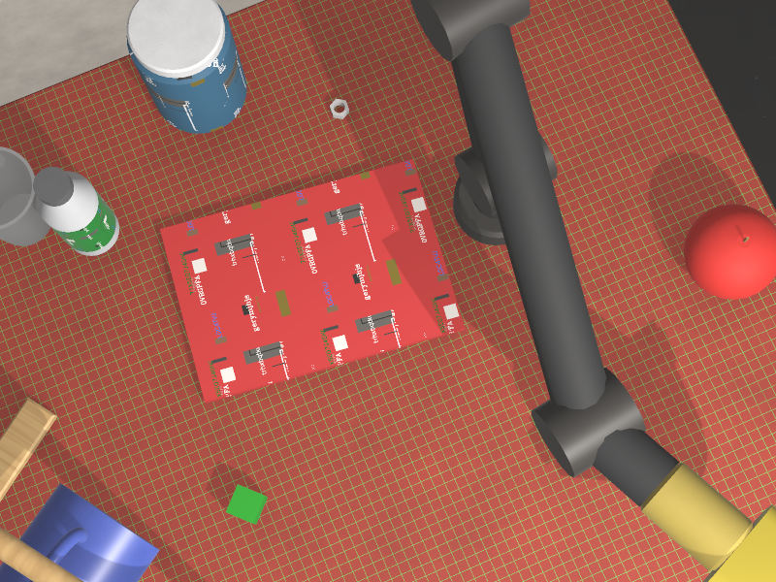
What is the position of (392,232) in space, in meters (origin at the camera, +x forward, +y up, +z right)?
(1.158, 0.053, 0.004)

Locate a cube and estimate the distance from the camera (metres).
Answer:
[246,504], 1.092 metres

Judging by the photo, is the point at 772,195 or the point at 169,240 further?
the point at 772,195

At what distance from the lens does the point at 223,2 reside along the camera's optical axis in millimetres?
1551

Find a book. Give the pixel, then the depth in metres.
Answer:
(310,280), 1.149 metres

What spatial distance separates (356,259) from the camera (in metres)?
1.153

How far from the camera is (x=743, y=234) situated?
3.567 feet

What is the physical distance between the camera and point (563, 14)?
1.214m

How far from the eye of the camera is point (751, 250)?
108.5cm

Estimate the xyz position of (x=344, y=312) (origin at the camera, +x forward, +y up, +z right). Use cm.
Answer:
(114.3, -2.0, -3.9)

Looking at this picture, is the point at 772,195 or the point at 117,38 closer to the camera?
the point at 117,38

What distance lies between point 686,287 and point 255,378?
399mm

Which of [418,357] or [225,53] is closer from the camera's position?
[225,53]

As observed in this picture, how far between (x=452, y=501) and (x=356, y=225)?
263 millimetres

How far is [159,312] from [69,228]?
0.413 feet

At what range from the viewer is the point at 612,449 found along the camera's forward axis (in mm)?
940

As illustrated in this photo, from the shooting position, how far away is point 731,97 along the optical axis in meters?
1.967

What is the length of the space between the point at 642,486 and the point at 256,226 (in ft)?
1.417

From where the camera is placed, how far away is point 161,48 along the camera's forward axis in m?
1.049
